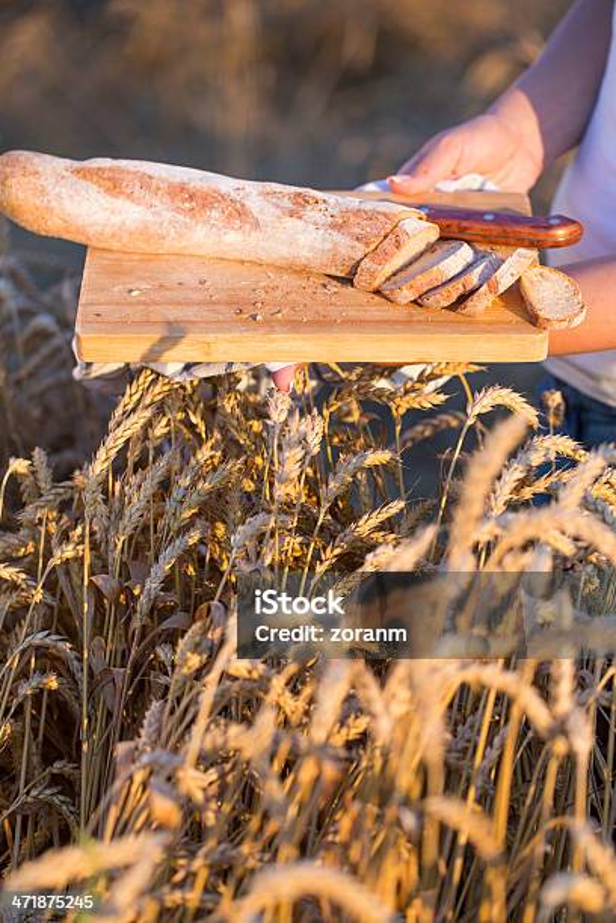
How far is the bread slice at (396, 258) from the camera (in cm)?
160.1
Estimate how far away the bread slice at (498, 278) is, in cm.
156.6
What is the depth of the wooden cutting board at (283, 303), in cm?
155.3
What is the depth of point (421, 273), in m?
1.583
